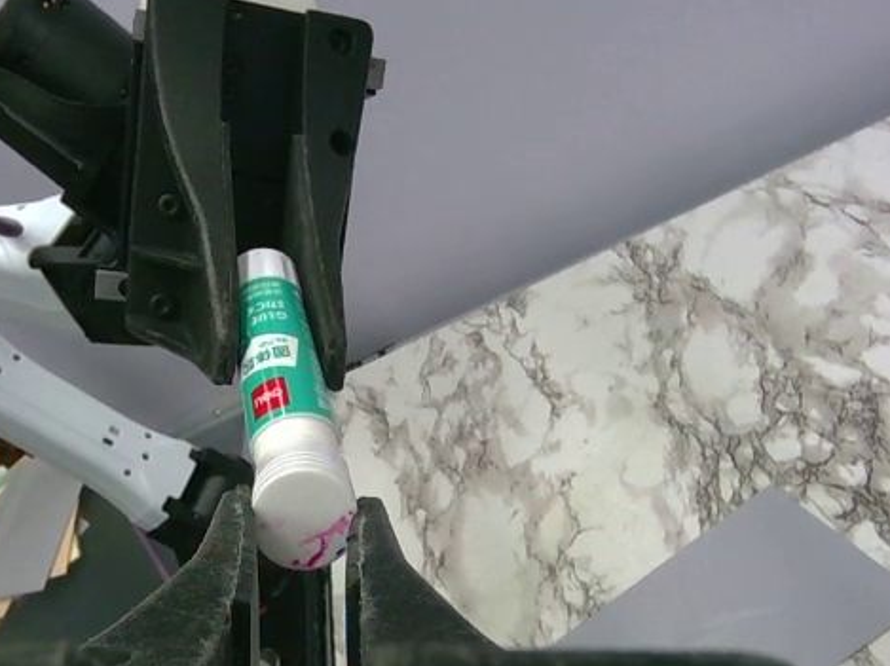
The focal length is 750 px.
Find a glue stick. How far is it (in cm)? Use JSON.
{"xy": [302, 498], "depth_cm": 13.1}
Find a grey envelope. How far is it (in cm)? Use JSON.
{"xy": [771, 583], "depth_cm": 45.5}
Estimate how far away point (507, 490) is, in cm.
60.7
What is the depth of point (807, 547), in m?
0.458
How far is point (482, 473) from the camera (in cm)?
63.1
